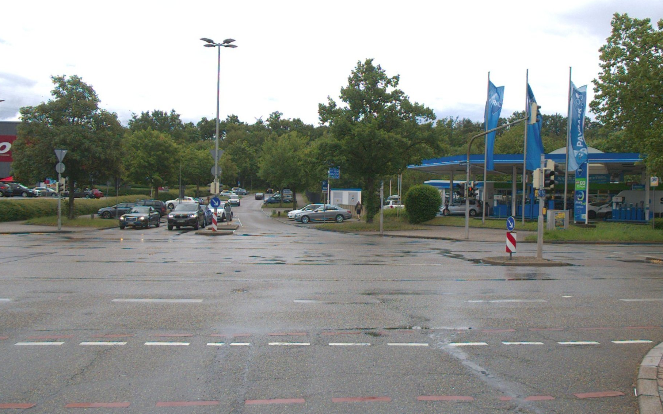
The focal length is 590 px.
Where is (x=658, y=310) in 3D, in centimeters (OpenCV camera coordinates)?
(533, 161, 957)

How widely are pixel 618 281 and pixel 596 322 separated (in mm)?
5778

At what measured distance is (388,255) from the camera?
20.1 meters

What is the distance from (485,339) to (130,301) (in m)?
5.69

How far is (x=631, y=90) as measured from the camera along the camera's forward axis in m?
32.1

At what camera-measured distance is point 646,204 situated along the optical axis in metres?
47.5

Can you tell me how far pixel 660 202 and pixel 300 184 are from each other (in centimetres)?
3548

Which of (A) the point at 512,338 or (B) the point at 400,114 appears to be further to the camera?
(B) the point at 400,114

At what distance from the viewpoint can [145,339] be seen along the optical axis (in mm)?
7066

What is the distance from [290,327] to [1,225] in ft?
122

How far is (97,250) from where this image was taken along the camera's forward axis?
2066 centimetres

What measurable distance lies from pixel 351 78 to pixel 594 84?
1658 cm

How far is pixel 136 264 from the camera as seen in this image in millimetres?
16294

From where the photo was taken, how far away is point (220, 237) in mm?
30840

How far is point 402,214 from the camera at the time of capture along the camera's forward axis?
47.9 meters

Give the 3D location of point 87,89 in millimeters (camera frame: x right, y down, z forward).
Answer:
(-16768, -7675, 40693)

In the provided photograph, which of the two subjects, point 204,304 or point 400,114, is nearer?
point 204,304

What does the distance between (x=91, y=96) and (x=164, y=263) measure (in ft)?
94.0

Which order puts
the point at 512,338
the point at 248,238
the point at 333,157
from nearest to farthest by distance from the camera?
the point at 512,338 → the point at 248,238 → the point at 333,157

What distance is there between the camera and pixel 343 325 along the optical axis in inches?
319

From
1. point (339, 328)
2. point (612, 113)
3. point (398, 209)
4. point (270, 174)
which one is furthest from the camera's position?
point (270, 174)

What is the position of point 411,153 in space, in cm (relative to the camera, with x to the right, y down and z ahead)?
(580, -367, 4239)

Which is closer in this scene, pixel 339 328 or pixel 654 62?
pixel 339 328
